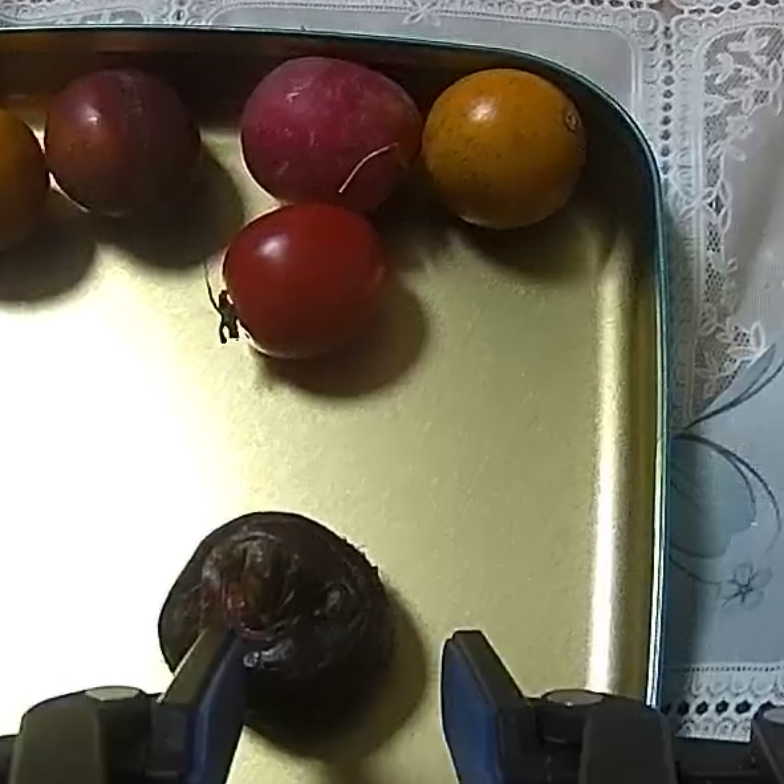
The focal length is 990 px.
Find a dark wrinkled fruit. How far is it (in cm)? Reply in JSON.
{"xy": [277, 596], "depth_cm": 18.2}
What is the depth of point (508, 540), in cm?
21.4
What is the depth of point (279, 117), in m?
0.219
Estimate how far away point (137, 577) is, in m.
0.218
